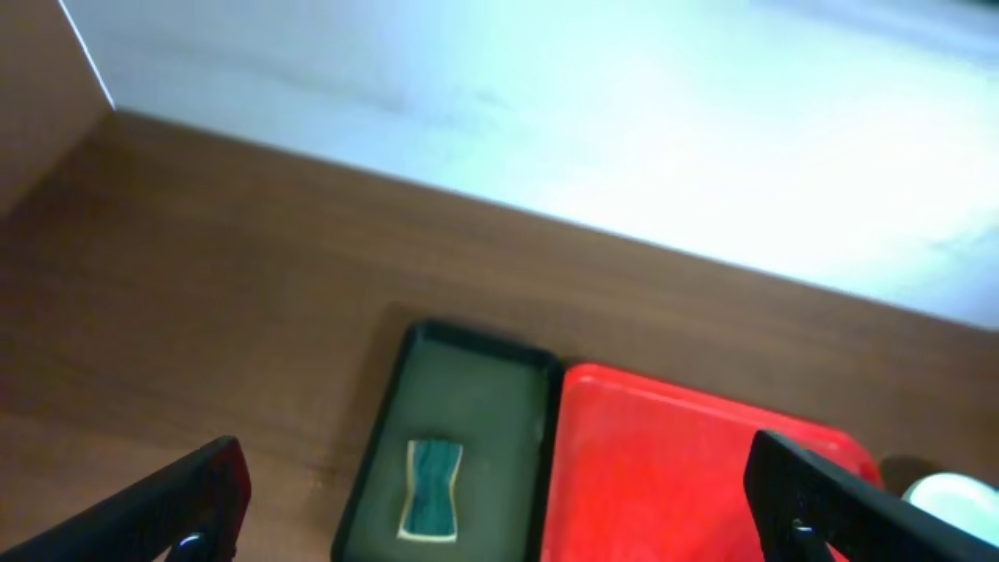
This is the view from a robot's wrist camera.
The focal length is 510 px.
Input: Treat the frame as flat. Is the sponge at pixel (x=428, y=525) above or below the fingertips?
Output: Below.
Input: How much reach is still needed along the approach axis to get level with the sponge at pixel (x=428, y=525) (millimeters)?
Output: Approximately 255 mm.
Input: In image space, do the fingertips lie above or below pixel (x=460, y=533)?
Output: Above.
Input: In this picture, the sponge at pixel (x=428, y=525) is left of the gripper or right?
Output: Left.
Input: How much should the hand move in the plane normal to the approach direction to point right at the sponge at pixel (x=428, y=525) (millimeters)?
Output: Left by 69 mm, down by 343 mm.
